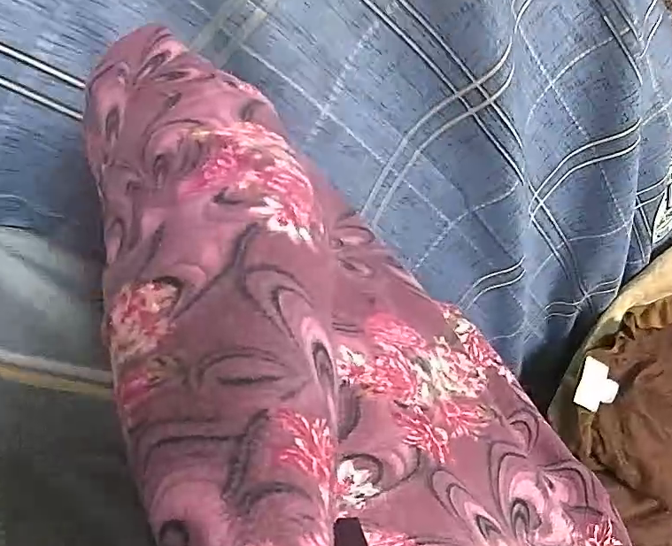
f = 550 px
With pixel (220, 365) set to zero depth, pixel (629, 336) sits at 43.2 centimetres.
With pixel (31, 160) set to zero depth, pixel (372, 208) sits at 9.3 centimetres.
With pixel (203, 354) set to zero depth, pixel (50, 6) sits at 8.5 centimetres.
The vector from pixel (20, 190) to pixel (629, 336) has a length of 57.7 centimetres.
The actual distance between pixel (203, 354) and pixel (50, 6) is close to 18.8 centimetres.
